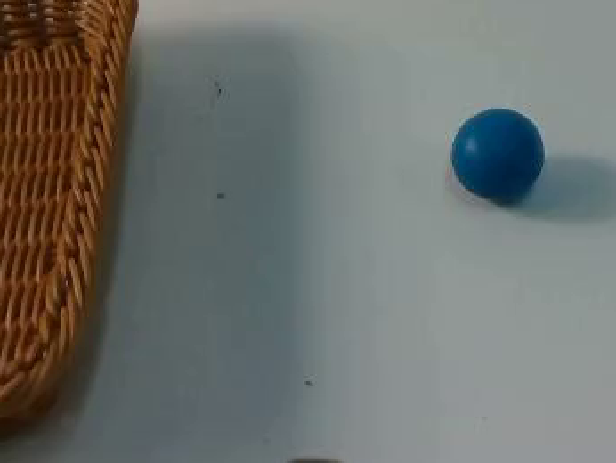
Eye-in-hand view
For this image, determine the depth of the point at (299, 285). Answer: Its depth is about 0.508 m.
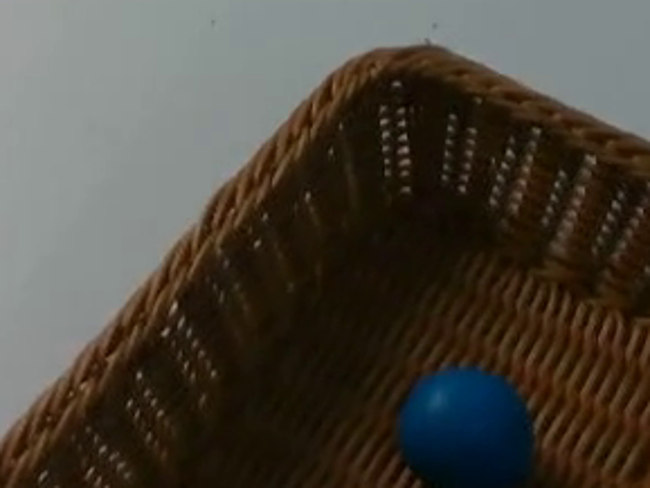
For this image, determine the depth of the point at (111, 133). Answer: Its depth is about 0.590 m.
